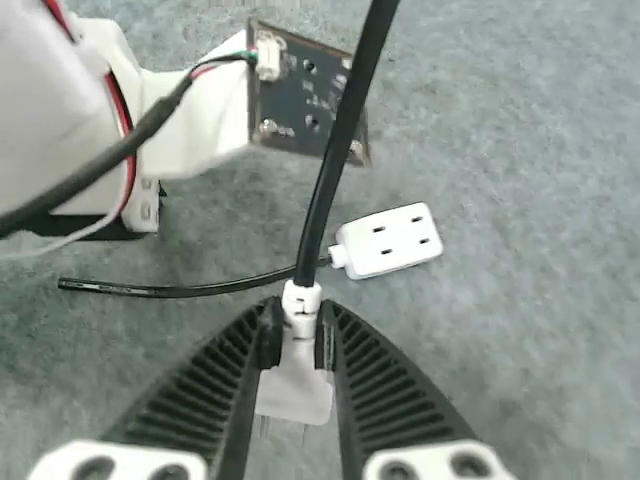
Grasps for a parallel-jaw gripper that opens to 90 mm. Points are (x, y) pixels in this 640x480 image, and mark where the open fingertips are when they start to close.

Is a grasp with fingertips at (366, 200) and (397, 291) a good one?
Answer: Yes

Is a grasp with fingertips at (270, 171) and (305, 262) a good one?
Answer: No

